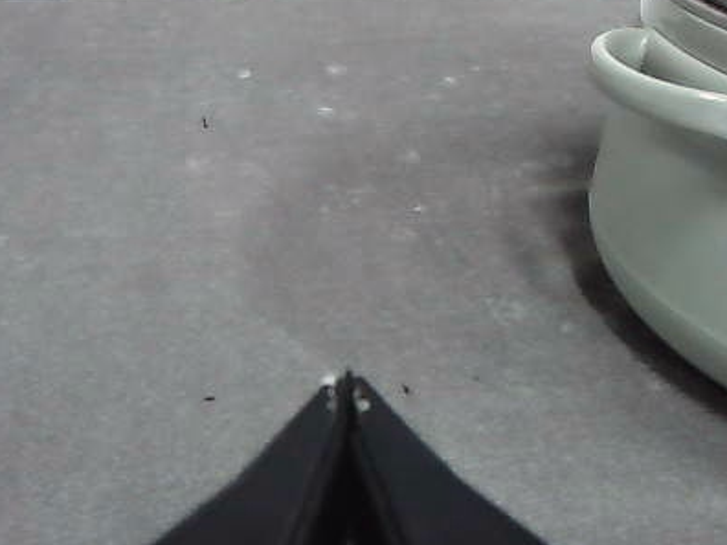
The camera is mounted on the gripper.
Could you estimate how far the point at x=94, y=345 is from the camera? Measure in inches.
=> 12.8 inches
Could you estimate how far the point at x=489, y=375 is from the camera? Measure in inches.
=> 12.5 inches
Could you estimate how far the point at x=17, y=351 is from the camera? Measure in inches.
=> 12.6 inches
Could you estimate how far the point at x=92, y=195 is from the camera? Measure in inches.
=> 16.5 inches
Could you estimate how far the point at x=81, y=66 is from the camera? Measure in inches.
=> 22.2 inches
